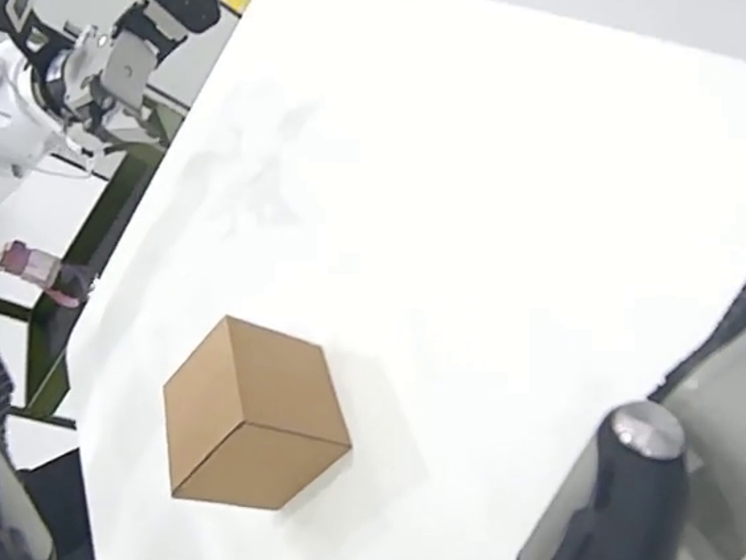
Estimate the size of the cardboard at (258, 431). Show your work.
Physical size ≈ 12.1 cm
Edge pixels: (250, 324), (264, 509)
Size in pixels = √((264 - 250)² + (509 - 324)²) = 186 px
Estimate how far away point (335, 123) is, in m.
0.53
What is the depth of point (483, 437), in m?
0.32
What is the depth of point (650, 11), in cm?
105.0
